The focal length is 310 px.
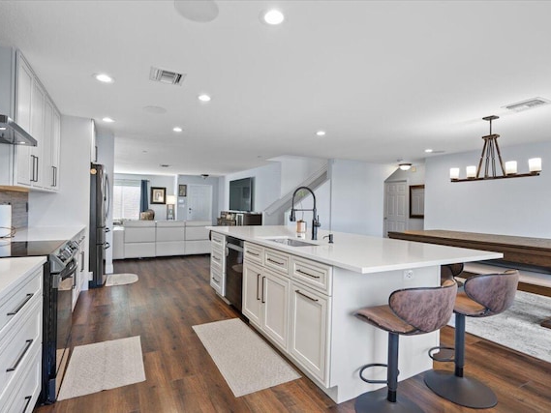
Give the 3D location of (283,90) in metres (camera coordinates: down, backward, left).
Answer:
(-1.12, -2.95, -0.07)

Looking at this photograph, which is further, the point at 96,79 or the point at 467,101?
the point at 467,101

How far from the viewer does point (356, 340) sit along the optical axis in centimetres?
199

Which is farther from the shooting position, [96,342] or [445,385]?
[96,342]

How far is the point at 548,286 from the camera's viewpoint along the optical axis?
3.21 metres

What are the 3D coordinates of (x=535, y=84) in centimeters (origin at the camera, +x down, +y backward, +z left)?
(-108, -279, -230)

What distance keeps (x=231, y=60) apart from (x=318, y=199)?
5.22m

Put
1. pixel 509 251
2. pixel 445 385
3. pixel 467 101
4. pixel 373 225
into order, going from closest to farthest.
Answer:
pixel 445 385 → pixel 467 101 → pixel 509 251 → pixel 373 225

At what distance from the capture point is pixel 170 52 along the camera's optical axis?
222 cm

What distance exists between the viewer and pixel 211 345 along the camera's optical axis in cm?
265

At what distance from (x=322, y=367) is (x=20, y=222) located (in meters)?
3.68

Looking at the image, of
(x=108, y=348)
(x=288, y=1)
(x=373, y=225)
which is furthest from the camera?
(x=373, y=225)

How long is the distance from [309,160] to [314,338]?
703 cm

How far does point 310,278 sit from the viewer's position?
209cm

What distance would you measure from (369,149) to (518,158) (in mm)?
2555

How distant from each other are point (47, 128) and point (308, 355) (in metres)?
3.38

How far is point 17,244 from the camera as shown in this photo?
2.23m

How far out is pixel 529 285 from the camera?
3.33m

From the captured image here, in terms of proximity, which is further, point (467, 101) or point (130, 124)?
point (130, 124)

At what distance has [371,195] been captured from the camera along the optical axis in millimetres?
7907

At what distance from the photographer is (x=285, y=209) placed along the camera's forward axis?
846 cm

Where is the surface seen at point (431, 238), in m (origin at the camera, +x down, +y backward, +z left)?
(0.47, -4.61, -2.30)

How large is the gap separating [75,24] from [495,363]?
388 centimetres
